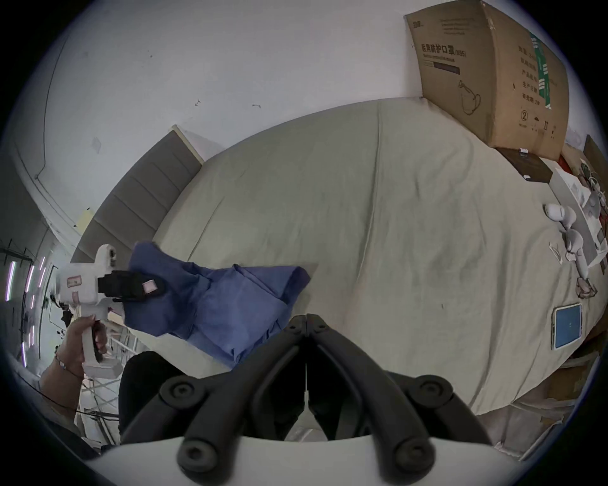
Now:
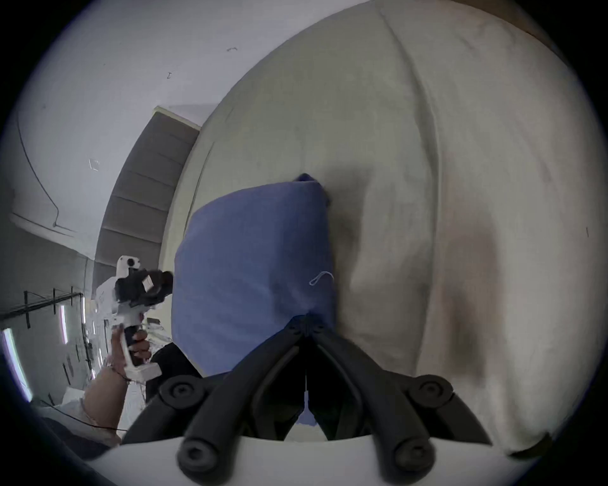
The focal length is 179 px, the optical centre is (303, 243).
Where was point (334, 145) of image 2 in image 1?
[318, 250]
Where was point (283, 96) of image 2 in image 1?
[293, 194]
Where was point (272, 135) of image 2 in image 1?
[282, 225]
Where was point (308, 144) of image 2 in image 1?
[305, 243]
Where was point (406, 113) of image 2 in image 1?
[355, 243]
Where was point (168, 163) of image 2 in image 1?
[167, 185]
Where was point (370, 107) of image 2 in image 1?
[340, 233]
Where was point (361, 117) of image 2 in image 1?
[335, 239]
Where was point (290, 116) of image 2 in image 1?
[296, 217]
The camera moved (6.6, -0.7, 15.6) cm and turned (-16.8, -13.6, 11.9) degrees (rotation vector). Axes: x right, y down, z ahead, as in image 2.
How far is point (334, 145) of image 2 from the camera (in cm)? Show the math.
In image 1: (318, 250)
Lens distortion: too large to triangulate
Depth by eye ~ 13.7 cm
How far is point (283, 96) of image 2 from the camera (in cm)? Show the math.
In image 1: (293, 194)
Lens distortion: too large to triangulate
Depth by eye ~ 22.7 cm
